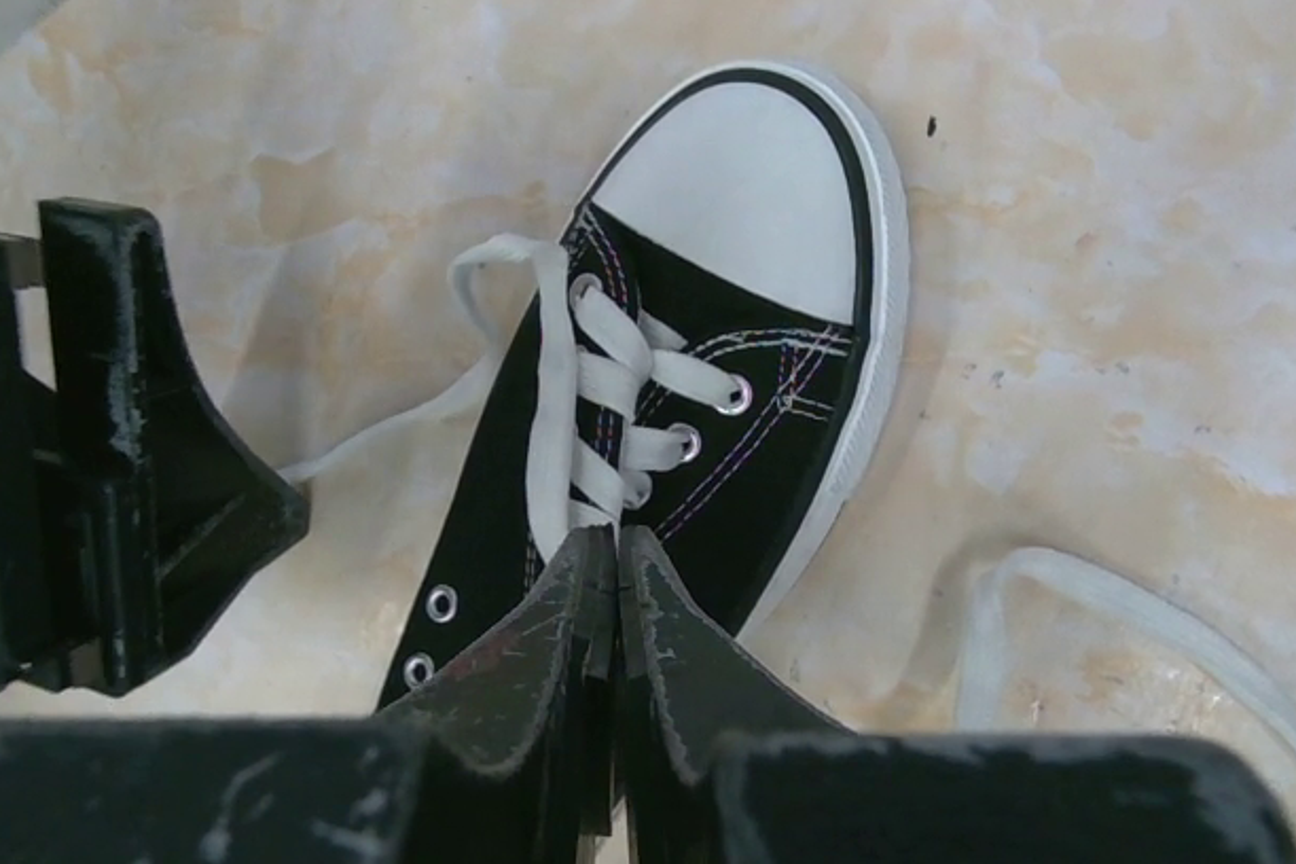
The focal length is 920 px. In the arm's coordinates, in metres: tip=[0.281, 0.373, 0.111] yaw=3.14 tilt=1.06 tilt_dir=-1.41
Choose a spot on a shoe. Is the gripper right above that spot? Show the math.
Shoe: pixel (685, 409)
Spot straight below the gripper: (699, 555)
Gap right in the picture ≈ -0.001 m
Gap up in the picture ≈ 0.033 m
Picture right, in the arm's axes = (cos(yaw), sin(yaw)) = (cos(3.14), sin(3.14)) = (-1.000, 0.002)
Picture up, in the arm's axes = (-sin(yaw), cos(yaw)) = (-0.002, -1.000)
Move = gap right × picture right + gap up × picture up = -0.001 × (-1.000, 0.002) + 0.033 × (-0.002, -1.000) = (0.001, -0.033) m
Goal = tip + move = (0.281, 0.373) + (0.001, -0.033) = (0.282, 0.340) m
Distance to move = √(0.001² + (-0.033)²) = 0.033 m
Lined up (within 0.02 m)? 0.033 ≥ 0.02, so no
